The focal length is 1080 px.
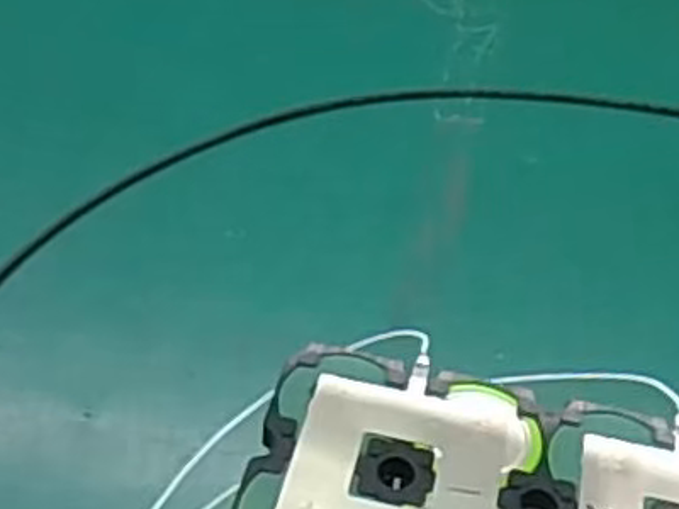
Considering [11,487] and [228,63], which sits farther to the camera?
[228,63]

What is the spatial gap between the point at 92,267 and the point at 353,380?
0.284 metres

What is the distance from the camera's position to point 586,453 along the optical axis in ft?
0.872

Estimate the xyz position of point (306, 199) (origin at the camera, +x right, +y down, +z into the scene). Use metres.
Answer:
(-0.017, -0.029, 0.569)

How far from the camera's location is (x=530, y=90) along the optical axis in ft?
2.130

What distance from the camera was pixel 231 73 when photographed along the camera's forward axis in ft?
2.146

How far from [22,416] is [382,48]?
336 millimetres

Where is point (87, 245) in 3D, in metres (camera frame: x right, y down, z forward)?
(-0.126, -0.005, 0.543)

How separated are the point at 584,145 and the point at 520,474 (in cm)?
37.6

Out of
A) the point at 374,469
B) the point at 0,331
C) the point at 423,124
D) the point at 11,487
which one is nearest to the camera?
the point at 374,469

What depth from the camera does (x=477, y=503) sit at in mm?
253

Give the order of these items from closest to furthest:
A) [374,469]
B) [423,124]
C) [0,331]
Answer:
[374,469] → [0,331] → [423,124]

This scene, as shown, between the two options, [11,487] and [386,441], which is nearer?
[386,441]

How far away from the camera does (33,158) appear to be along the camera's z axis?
592 mm

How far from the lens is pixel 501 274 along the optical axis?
0.532 m

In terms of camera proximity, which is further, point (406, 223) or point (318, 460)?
point (406, 223)

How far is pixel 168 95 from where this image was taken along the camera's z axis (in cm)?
63.9

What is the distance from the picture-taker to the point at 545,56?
2.210ft

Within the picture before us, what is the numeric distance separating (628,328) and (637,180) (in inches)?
4.39

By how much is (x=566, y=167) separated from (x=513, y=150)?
3.1cm

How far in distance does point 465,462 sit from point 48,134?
1.361ft

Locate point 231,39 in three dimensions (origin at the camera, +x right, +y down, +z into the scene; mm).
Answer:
(-68, -136, 685)

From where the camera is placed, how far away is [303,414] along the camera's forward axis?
269 millimetres
